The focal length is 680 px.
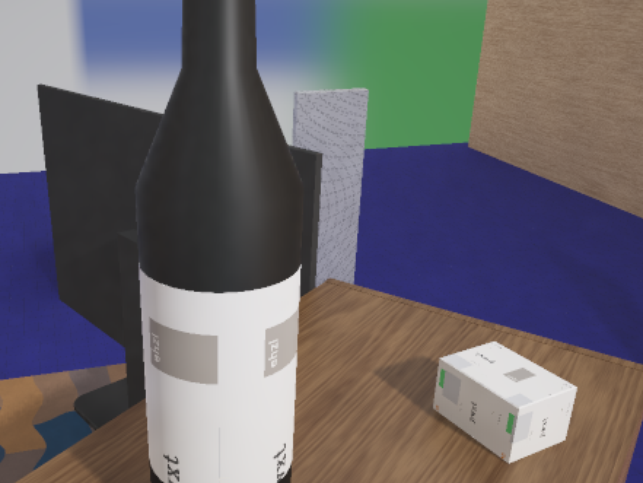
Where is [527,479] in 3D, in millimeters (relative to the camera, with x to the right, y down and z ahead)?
(119, 140, 419)

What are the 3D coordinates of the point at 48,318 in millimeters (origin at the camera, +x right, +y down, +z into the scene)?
(-1047, 297, 2497)

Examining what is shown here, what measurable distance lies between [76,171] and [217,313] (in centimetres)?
73.2

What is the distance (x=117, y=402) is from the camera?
95.3 centimetres

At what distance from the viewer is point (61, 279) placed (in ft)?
3.48

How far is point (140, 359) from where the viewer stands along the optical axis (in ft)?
2.86

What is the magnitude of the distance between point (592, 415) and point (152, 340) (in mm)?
324

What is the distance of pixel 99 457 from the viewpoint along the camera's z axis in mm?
401

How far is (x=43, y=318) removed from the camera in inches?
98.19

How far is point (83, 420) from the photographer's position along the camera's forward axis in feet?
3.02

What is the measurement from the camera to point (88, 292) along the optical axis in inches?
39.43

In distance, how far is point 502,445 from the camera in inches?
17.00

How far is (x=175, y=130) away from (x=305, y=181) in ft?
1.15

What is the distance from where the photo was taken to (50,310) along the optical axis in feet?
8.42

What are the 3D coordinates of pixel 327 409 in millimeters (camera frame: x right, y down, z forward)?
(3, 115, 469)
